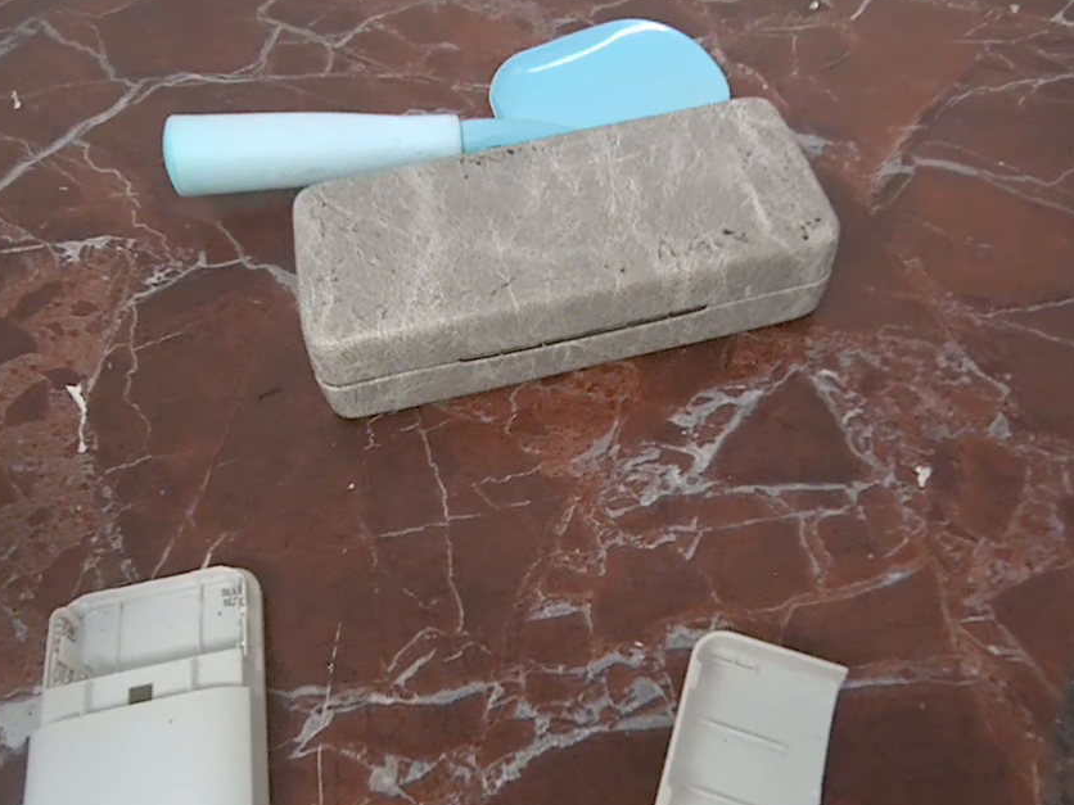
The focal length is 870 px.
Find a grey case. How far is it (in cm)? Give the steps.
Pixel: (515, 265)
Edges: (299, 309), (823, 194)
Size in pixels = sqrt((823 - 299)**2 + (309 - 194)**2) = 536 px
Actual size ~ 15.9 cm
Depth = focal length * actual size / size in pixels = 870 * 15.9 / 536 = 25.8 cm
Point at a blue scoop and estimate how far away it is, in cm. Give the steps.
Pixel: (618, 72)
Edges: (166, 163), (706, 53)
Size in pixels = sqrt((706 - 166)**2 + (163 - 53)**2) = 551 px
Actual size ~ 19.8 cm
Depth = focal length * actual size / size in pixels = 870 * 19.8 / 551 = 31.3 cm
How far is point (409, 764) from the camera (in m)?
0.218
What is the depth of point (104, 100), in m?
0.361
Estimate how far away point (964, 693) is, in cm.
21.9
